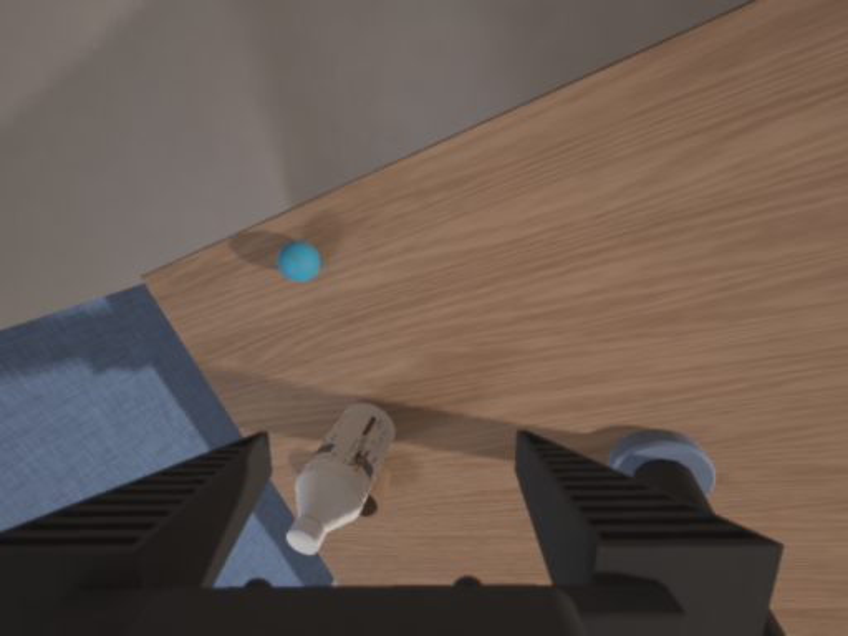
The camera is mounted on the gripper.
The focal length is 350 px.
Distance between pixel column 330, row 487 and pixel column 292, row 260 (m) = 0.213
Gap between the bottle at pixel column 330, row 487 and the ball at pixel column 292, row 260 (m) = 0.163
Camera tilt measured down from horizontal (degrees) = 62
